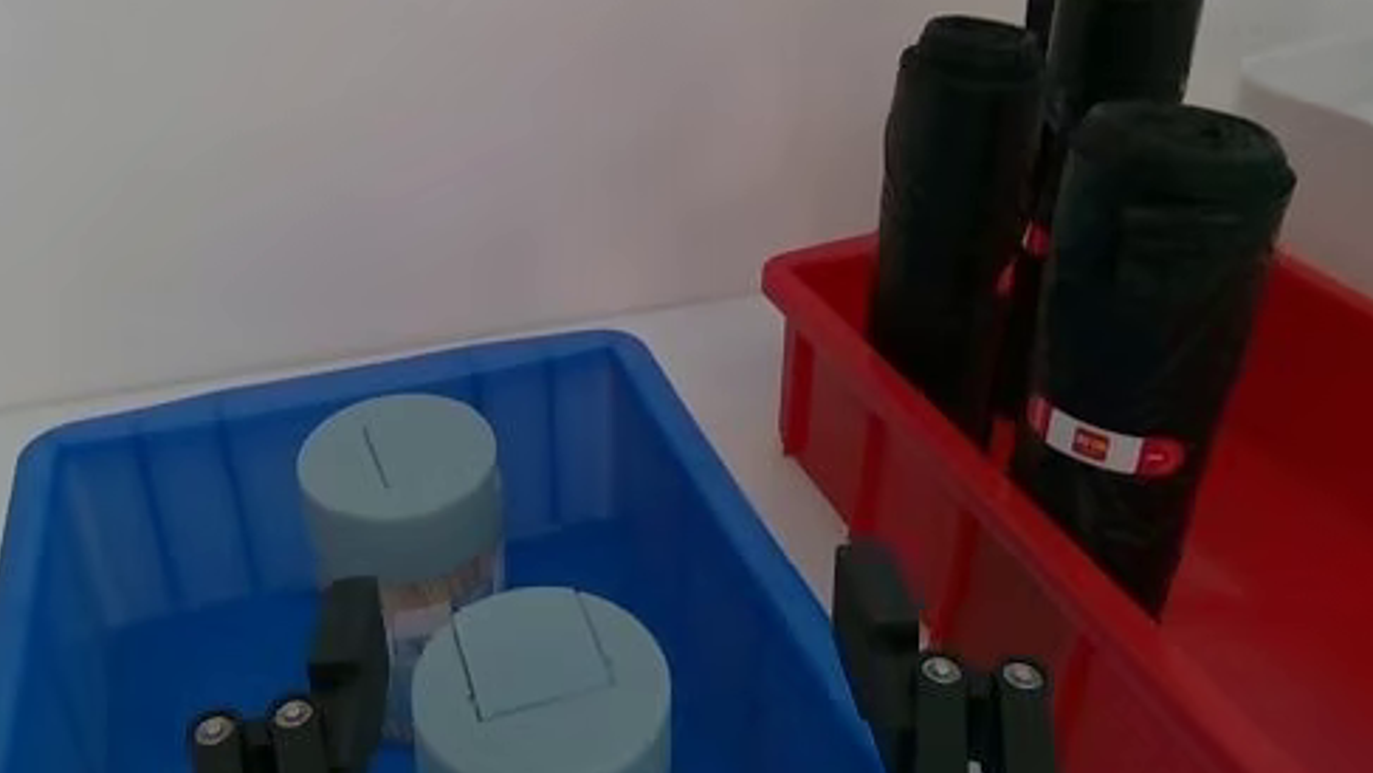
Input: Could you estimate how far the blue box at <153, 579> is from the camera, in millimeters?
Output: around 312 millimeters
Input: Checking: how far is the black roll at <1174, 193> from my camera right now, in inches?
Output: around 8.6 inches
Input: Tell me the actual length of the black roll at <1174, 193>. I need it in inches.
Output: around 4.0 inches
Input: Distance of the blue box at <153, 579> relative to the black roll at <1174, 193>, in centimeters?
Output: around 27.5 centimeters
